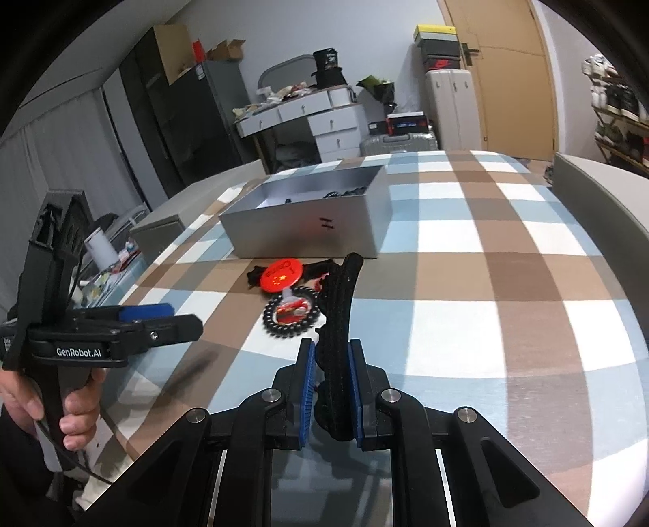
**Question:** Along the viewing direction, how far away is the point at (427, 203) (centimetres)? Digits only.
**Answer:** 29.7

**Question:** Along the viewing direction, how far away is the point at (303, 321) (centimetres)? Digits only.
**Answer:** 18.8

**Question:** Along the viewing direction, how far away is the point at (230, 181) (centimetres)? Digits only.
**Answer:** 61.7

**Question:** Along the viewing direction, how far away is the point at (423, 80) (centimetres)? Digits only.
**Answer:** 140.7

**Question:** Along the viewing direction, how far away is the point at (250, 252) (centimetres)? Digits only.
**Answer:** 29.3

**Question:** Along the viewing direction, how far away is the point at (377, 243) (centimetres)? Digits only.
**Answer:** 23.1

